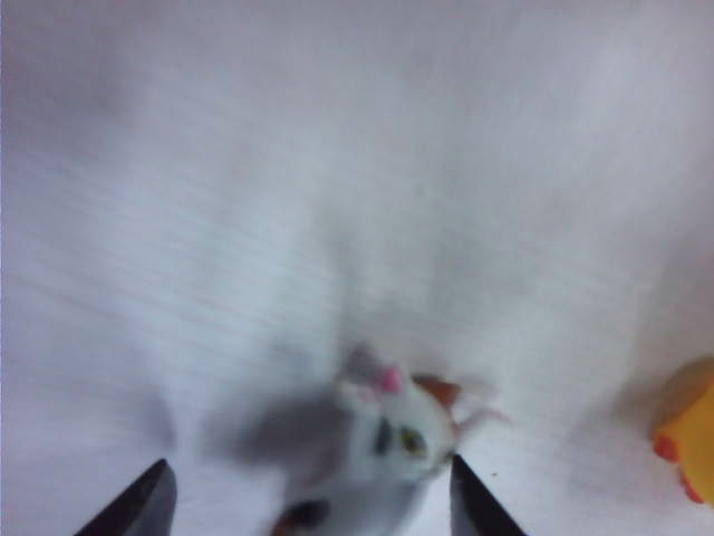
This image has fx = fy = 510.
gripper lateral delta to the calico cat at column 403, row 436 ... Right: 0.7 inches
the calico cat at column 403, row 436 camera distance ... 4.2 inches
